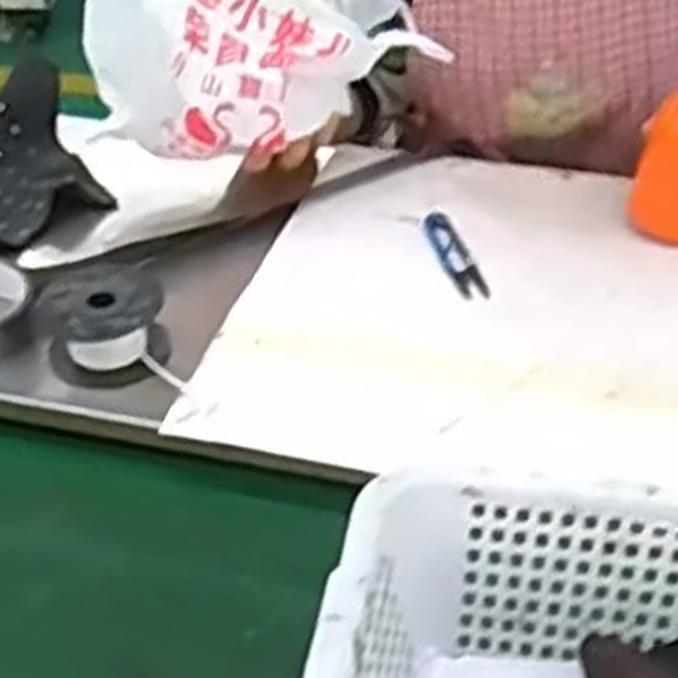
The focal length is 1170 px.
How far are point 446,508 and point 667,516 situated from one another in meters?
0.106

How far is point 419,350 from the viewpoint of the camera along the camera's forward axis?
31.36 inches

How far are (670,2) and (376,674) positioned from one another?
613 mm

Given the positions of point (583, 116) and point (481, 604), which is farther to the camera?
point (583, 116)

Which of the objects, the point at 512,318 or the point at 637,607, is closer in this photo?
the point at 637,607

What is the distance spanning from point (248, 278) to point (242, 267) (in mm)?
12

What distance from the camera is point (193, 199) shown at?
102.8 cm

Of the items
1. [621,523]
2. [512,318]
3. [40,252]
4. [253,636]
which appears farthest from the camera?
[40,252]

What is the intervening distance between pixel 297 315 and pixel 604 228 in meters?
0.255

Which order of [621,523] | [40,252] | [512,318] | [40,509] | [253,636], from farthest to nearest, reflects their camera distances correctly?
[40,252], [512,318], [40,509], [253,636], [621,523]

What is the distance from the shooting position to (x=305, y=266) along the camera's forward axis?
2.838 ft

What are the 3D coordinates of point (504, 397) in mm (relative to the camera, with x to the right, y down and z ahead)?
(105, 39, 760)

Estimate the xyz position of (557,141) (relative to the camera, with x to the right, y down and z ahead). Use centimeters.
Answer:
(18.1, -16.2, 103.3)

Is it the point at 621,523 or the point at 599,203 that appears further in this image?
the point at 599,203

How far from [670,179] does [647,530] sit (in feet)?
1.218

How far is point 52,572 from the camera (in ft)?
2.193

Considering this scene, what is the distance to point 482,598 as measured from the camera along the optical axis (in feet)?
1.983

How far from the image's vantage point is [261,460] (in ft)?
2.432

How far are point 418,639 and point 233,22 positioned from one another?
48.0 cm

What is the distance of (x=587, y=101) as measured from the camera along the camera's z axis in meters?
0.992

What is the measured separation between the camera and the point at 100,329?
75.6cm

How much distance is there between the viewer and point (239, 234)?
2.983 ft

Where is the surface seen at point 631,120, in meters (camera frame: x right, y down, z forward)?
(0.237, -0.174, 1.010)
